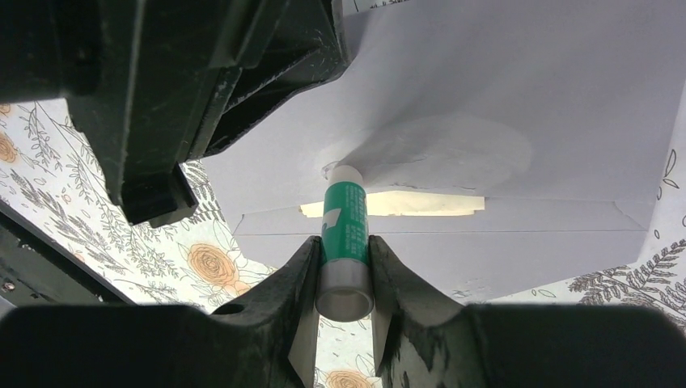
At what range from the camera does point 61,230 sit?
28.2cm

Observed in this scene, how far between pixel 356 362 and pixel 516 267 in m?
0.145

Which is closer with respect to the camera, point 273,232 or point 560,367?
point 560,367

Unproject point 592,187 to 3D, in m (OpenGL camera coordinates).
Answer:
(0.108, 0.005, -0.152)

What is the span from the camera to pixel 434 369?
0.161 feet

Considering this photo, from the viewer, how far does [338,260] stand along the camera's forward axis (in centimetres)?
11.9

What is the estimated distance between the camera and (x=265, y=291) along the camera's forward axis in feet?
0.280

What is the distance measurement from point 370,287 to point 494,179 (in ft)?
0.281

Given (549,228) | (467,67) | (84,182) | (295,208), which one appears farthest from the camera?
(84,182)

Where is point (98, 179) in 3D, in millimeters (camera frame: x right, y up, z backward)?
(-170, 13, -238)

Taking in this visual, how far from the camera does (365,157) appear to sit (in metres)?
0.174

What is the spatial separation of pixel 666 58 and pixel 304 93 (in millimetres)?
140

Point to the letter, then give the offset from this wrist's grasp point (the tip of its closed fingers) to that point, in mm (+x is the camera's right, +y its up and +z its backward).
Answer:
[421, 204], offset (39, 15, -29)

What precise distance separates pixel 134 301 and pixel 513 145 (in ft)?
1.064

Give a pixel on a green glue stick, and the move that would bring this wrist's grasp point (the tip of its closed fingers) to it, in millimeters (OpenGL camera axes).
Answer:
[346, 234], offset (1, 5, 19)

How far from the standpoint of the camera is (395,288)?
8.6 cm

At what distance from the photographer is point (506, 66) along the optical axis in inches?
5.41

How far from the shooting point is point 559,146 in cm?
14.7

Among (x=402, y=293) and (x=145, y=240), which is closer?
(x=402, y=293)

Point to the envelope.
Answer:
[518, 89]
